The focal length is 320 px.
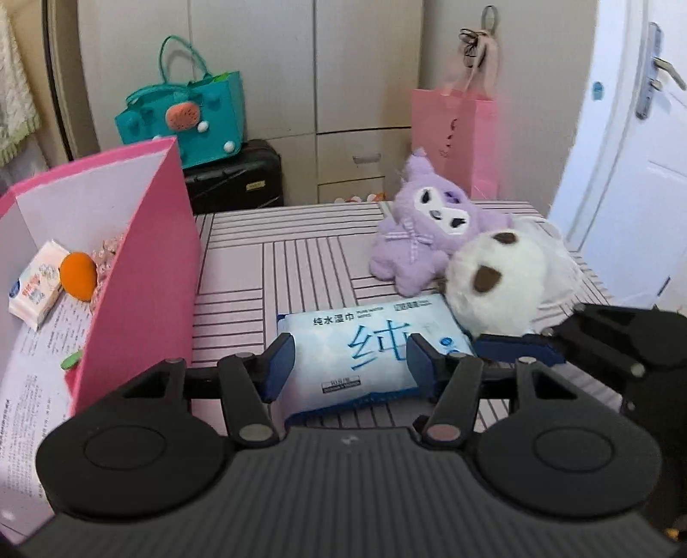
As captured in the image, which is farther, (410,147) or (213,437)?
(410,147)

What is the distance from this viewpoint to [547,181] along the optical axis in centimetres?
51.5

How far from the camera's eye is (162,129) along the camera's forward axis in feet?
1.998

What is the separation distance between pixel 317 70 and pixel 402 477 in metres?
0.977

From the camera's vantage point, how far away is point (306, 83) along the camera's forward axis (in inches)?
32.60

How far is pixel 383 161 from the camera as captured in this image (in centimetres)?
108.6

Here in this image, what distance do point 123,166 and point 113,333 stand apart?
0.186 m

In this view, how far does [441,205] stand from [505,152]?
0.510m

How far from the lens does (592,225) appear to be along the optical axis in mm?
548

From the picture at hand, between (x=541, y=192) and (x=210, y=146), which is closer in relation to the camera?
(x=541, y=192)

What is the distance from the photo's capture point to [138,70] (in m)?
0.623

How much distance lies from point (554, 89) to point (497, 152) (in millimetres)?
213

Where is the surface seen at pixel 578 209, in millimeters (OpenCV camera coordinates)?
(463, -112, 518)

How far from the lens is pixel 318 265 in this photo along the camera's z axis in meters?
0.270

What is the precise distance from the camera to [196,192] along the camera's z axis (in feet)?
2.338

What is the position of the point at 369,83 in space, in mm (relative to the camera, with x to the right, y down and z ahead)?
(66, -559, 882)

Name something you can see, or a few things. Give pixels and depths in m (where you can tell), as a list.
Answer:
- striped table (275, 267): 0.266 m
- white door (635, 149)
- small tissue pack (36, 284)
- purple plush (430, 231): 0.234 m
- white plush (493, 278): 0.186 m
- orange soft toy (79, 275): 0.200 m

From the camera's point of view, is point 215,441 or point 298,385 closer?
point 215,441
